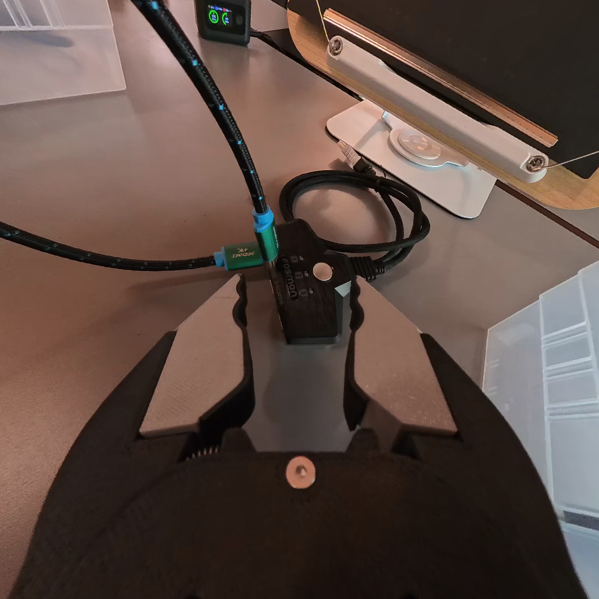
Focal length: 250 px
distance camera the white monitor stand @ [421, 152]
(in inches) Roughly 12.9in
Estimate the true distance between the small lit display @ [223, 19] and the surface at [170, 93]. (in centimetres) Roughly 18.0cm
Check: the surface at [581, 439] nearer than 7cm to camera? No
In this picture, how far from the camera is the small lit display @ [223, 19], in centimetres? Roughly 36.1cm
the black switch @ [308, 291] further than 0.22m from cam No
